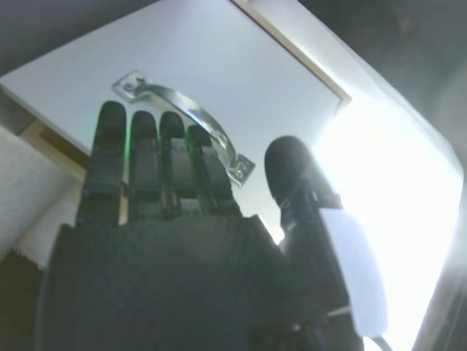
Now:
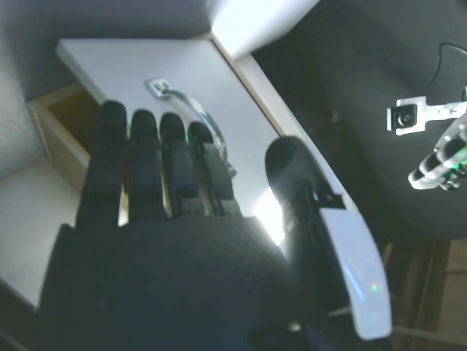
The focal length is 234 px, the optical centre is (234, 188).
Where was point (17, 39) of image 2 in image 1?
out of view
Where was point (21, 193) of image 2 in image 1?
[71, 213]
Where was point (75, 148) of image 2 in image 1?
[78, 172]
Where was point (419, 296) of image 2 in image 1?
out of view
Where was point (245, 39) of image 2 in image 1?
out of view
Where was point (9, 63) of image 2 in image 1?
out of view
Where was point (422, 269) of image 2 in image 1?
out of view
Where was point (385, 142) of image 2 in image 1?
out of view
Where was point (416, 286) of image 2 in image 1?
out of view
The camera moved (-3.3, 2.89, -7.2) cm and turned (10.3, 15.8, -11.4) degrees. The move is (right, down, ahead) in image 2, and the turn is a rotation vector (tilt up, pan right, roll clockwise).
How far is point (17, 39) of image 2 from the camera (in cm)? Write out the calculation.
Match in image 1: out of view, so can't triangulate
Estimated depth ≈ 16.8 cm
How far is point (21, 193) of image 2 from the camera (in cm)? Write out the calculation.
Match in image 1: (71, 213)
Lens distortion: too large to triangulate
Estimated depth ≈ 35.5 cm
